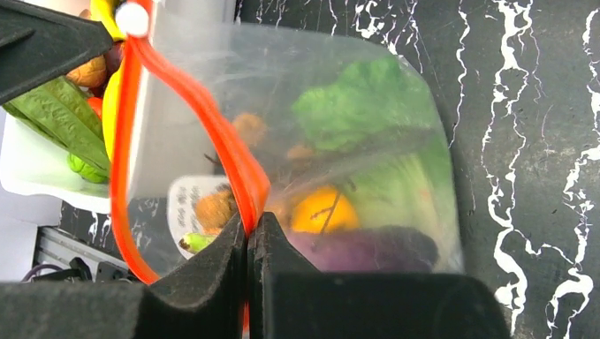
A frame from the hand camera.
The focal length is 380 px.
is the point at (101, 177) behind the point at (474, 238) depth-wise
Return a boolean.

true

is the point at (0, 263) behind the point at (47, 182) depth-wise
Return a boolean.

true

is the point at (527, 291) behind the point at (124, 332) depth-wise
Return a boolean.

true

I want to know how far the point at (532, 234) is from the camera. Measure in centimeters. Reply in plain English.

It's about 31.3 centimetres away.

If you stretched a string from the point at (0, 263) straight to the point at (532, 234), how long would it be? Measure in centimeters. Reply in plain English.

Straight line: 82.0 centimetres.

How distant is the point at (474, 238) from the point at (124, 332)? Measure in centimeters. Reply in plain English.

About 34.3 centimetres apart.

